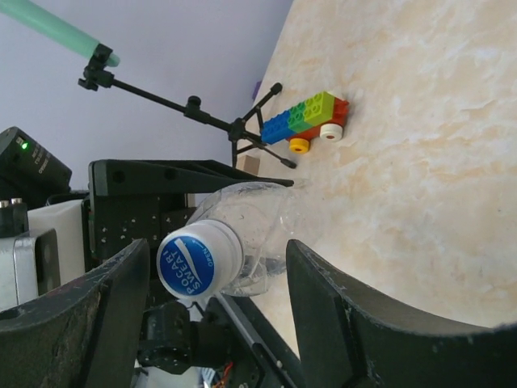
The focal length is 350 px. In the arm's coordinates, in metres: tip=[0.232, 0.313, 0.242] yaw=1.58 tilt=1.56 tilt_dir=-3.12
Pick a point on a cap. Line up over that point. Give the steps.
Cap: at (200, 259)
Spot straight below the gripper: (504, 333)
Error right in the picture ≈ 0.000 m
Error up in the picture ≈ -0.008 m (measured in the arm's xy plane; from this camera angle, the point appears above the landing spot)
Picture right, in the arm's axes = (cos(yaw), sin(yaw)) = (cos(1.58), sin(1.58)) = (-0.009, 1.000)
Picture up, in the arm's axes = (-sin(yaw), cos(yaw)) = (-1.000, -0.009)
Move = error right * picture right + error up * picture up = 0.000 * (-0.009, 1.000) + (-0.008) * (-1.000, -0.009) = (0.008, 0.000) m
Goal = tip + move = (0.232, 0.313) + (0.008, 0.000) = (0.240, 0.313) m
Distance to move = sqrt(0.008^2 + 0.000^2) = 0.008 m
Lined up before the move (within 0.02 m)? 0.008 < 0.02, so yes
